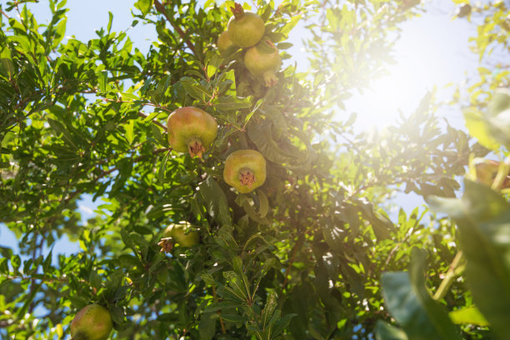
what is distance of the green leaf seen at (215,201) to the camera
[centimeters] Just the number.
59.7
From the camera's point of view, is the unripe green pomegranate seen at (191,130) or the spot at pixel (164,45) farther away?
spot at pixel (164,45)
depth of the spot at pixel (398,279)
[centimeters] Just the number.
25.8
camera to the spot at pixel (380,222) distance pls
[centimeters] Just the number.
73.4
From this vantage point, how far off is the spot at pixel (100,182), in centimeters? Just the number.
88.2
